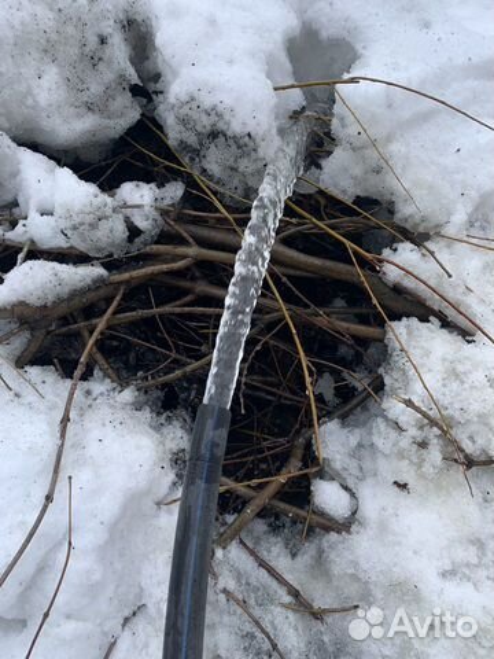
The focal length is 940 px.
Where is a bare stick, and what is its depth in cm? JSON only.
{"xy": [290, 510], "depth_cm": 97.7}
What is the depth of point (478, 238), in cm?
100.5
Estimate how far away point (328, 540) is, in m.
0.977
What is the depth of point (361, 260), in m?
1.039
